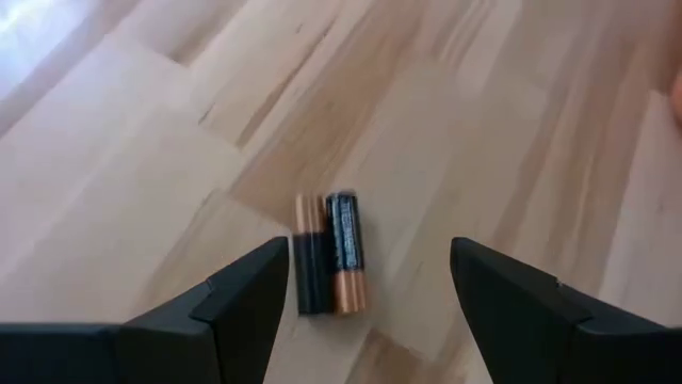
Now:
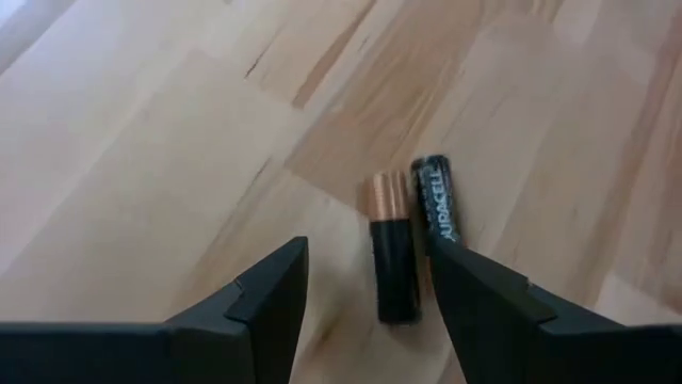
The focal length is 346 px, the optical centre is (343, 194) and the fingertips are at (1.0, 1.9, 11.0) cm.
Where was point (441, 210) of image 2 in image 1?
[347, 238]
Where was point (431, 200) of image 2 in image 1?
[339, 228]
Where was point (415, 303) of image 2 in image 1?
[334, 302]
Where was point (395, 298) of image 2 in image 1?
[311, 298]
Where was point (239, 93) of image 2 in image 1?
[193, 137]
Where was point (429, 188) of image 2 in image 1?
[339, 218]
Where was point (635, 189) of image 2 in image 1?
[530, 206]
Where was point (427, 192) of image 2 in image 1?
[337, 221]
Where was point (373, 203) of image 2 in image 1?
[294, 220]
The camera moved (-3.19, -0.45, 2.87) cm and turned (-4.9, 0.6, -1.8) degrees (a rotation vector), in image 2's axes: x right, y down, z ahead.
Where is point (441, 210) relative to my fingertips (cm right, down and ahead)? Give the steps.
Match in image 1: (347, 238)
Lens distortion: small
With the camera's turn undone = (347, 238) rotated by (4.9, -0.6, 1.8) degrees = (342, 208)
Disparity in x = 342 - 441 = -99 px
Pixels from centre = 342 - 343 = -1 px
Depth = (focal length × move right - pixels from centre × move ahead) / disparity = (346 × (-3.19) - (-1) × 2.87) / (-99) = (-1103.74 - (-2.87)) / (-99) = -1100.87 / (-99) = 11.1 cm
Right of the camera = (x - centre x) × depth / focal length = (441 - 343) × 11.1 / 346 = 3.1 cm
Down from the camera = (y - centre y) × depth / focal length = (210 - 194) × 11.1 / 346 = 0.5 cm
From the fingertips = (right, down, depth) - fingertips = (3.1, 0.5, 11.1) - (1.0, 1.9, 11.0) = (2.1, -1.4, 0.1) cm
Between the fingers? maybe
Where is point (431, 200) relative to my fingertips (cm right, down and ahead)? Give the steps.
Match in image 1: (339, 228)
Lens distortion: small
With the camera's turn undone = (339, 228) rotated by (4.9, -0.6, 1.8) degrees = (335, 198)
Disparity in x = 335 - 431 = -96 px
Pixels from centre = 335 - 343 = -8 px
Depth = (focal length × move right - pixels from centre × move ahead) / disparity = (346 × (-3.19) - (-8) × 2.87) / (-96) = (-1103.74 - (-22.96)) / (-96) = -1080.78 / (-96) = 11.3 cm
Right of the camera = (x - centre x) × depth / focal length = (431 - 343) × 11.3 / 346 = 2.9 cm
Down from the camera = (y - centre y) × depth / focal length = (200 - 194) × 11.3 / 346 = 0.2 cm
From the fingertips = (right, down, depth) - fingertips = (2.9, 0.2, 11.3) - (1.0, 1.9, 11.0) = (1.9, -1.7, 0.3) cm
Between the fingers? maybe
